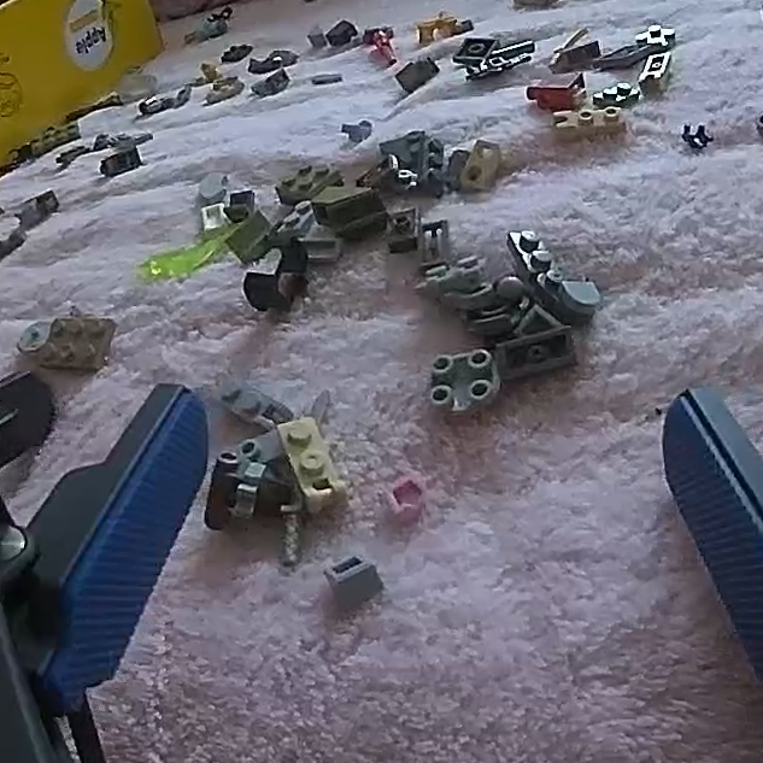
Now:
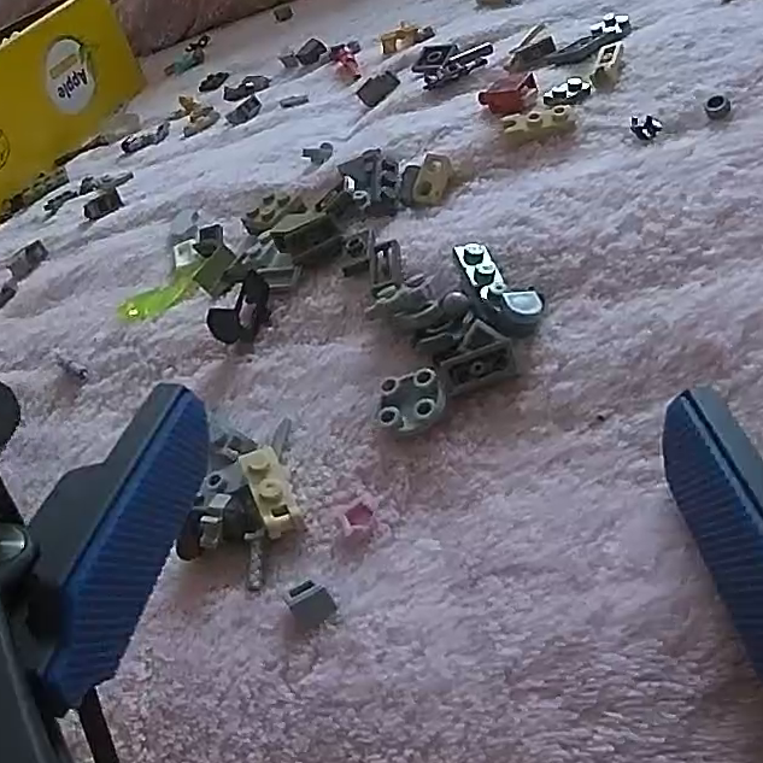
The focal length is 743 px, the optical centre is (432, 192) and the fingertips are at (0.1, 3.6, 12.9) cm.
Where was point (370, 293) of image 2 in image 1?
[417, 271]
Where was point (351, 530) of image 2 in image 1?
[399, 507]
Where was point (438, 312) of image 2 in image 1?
[492, 295]
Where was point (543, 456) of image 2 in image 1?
[599, 444]
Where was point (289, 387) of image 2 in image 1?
[329, 359]
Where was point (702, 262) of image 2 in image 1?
[757, 268]
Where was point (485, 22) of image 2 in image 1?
[525, 21]
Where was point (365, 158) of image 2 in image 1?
[410, 139]
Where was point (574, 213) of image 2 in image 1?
[629, 211]
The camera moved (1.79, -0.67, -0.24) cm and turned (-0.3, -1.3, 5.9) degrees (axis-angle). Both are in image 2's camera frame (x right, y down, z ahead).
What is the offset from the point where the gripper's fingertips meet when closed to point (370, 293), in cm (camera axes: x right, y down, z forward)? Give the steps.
Same point in image 1: (417, 271)
Lens distortion: small
With the camera's turn undone = (417, 271) rotated by (0.3, 1.3, -5.9) degrees = (442, 267)
Shift in x = 442 − 370 = 72 px
Pixels from centre = 442 − 432 = 10 px
Depth = (focal length × move right − pixels from centre × move ahead) / shift = (743 × 1.79 − 10 × (-0.24)) / 72 = (1329.97 − (-2.4)) / 72 = 1332.37 / 72 = 18.5 cm
Right of the camera = (x − centre x) × depth / focal length = (370 − 432) × 18.5 / 743 = -1.5 cm
Down from the camera = (y − centre y) × depth / focal length = (293 − 192) × 18.5 / 743 = 2.5 cm
Offset = (right, down, depth) − fingertips = (-1.5, 2.5, 18.5) − (0.1, 3.6, 12.9) = (-1.6, -1.1, 5.6) cm
Is that point where the fingertips would close? no
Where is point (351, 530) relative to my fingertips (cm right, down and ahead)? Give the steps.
Same point in image 1: (399, 507)
Lens distortion: large, but it has little effect on this depth
With the camera's turn undone = (399, 507) rotated by (0.3, 1.3, -5.9) degrees = (448, 503)
Shift in x = 448 − 351 = 97 px
Pixels from centre = 448 − 432 = 16 px
Depth = (focal length × move right − pixels from centre × move ahead) / shift = (743 × 1.79 − 16 × (-0.24)) / 97 = (1329.97 − (-3.84)) / 97 = 1333.81 / 97 = 13.8 cm
Right of the camera ≈ -1.6 cm
Down from the camera ≈ 6.7 cm
Offset = (right, down, depth) − fingertips = (-1.6, 6.7, 13.8) − (0.1, 3.6, 12.9) = (-1.7, 3.1, 0.9) cm
Is that point where the fingertips would close? no
